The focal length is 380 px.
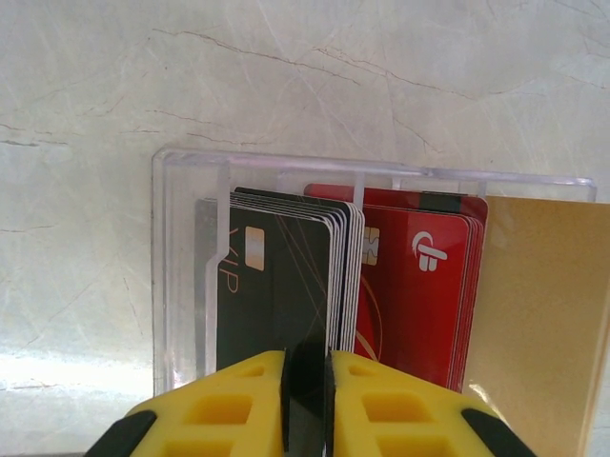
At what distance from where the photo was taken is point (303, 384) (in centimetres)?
9.1

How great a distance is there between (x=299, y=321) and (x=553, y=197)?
0.529 ft

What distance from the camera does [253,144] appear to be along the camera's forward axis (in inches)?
5.28

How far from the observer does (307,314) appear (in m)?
0.089

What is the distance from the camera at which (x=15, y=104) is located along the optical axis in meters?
0.110

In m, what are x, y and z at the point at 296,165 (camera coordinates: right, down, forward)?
(-0.001, -0.024, 0.140)

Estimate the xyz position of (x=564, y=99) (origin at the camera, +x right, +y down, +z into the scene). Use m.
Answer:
(0.126, -0.062, 0.176)

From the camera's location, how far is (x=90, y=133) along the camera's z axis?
0.385 ft

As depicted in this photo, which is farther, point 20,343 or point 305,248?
point 20,343

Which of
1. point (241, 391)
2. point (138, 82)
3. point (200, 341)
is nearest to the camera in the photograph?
point (241, 391)

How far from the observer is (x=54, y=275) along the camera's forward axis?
0.398 ft

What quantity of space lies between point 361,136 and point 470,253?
66mm

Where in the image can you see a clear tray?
(181, 238)

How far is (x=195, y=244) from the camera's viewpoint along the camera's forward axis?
13.4 cm

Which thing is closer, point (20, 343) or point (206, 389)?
point (206, 389)

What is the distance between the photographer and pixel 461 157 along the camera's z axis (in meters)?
0.163

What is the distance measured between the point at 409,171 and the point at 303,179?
1.83 inches

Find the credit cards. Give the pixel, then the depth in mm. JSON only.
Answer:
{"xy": [419, 286], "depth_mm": 109}

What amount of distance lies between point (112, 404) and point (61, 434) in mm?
19
